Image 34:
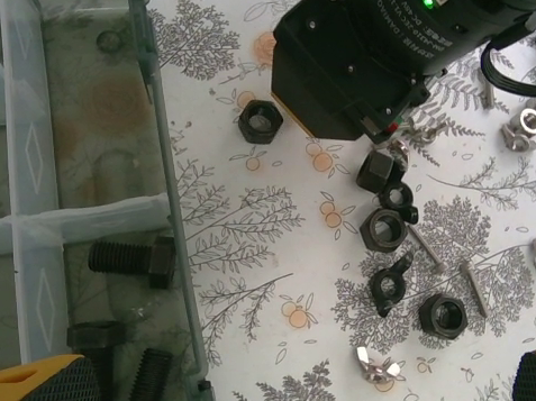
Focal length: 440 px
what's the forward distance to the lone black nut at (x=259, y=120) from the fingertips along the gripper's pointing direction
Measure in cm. 19.9
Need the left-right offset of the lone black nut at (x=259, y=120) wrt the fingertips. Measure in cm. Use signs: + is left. 2.7
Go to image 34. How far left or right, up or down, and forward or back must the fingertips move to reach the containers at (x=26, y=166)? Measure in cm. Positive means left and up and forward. (12.6, 0.4, 11.7)
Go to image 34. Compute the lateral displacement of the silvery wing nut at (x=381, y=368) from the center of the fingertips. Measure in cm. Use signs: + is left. -4.4
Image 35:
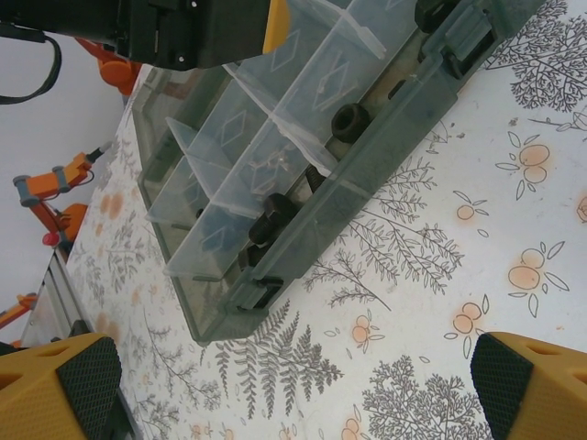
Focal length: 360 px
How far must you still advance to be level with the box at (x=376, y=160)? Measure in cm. 12.9
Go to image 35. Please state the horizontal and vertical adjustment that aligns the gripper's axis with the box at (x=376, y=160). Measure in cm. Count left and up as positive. (-4.6, 1.1)
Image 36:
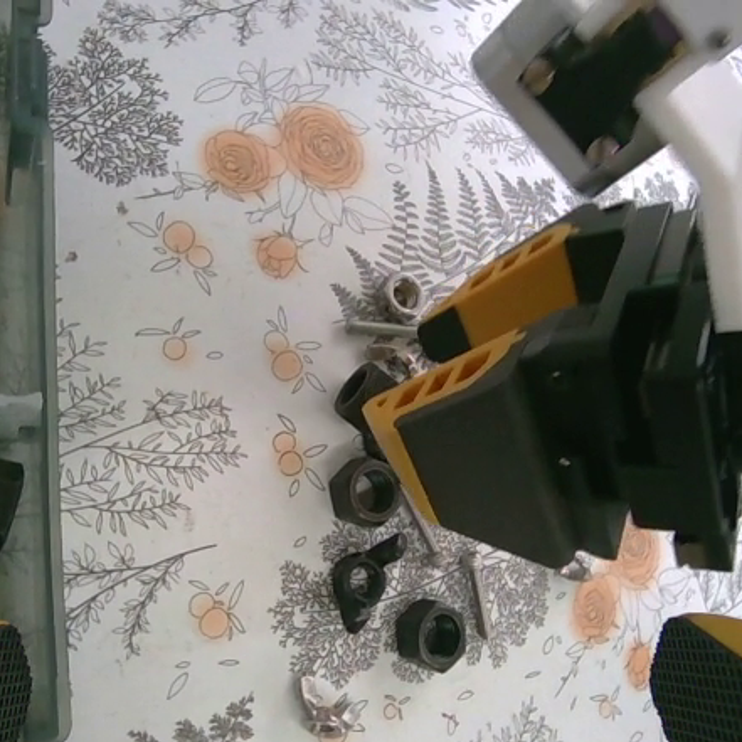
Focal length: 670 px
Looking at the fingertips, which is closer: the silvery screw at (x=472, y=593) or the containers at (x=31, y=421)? containers
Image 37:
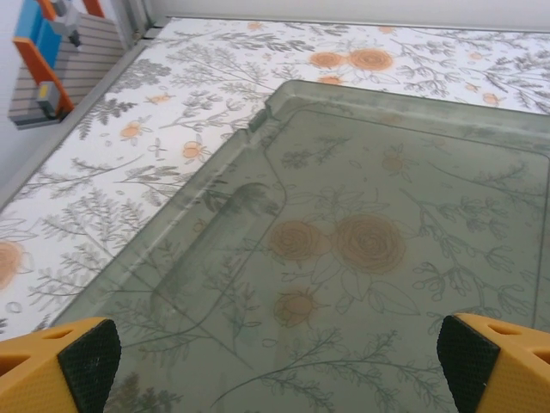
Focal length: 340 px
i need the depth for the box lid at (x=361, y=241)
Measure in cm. 19.0
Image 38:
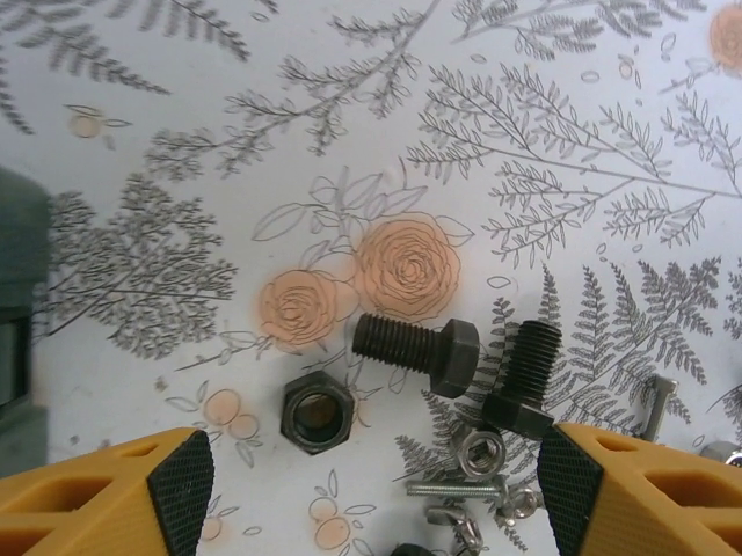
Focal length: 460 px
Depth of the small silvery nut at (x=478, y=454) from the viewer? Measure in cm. 17.2
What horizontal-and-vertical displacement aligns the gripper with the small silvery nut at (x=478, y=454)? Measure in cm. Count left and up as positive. (-4.0, -6.3)
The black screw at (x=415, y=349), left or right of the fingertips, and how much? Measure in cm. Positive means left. -1.4
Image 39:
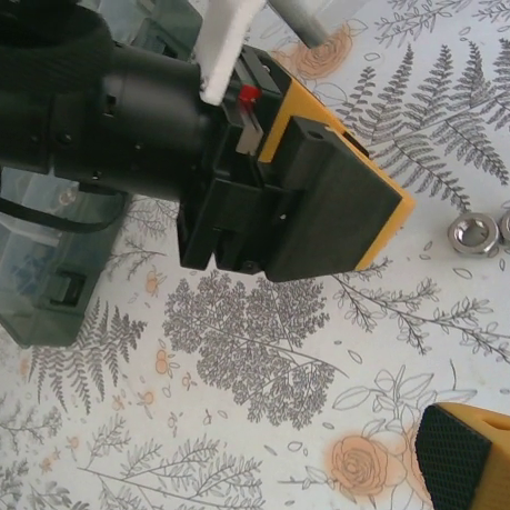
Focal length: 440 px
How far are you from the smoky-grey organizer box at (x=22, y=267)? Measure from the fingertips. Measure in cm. 32.5
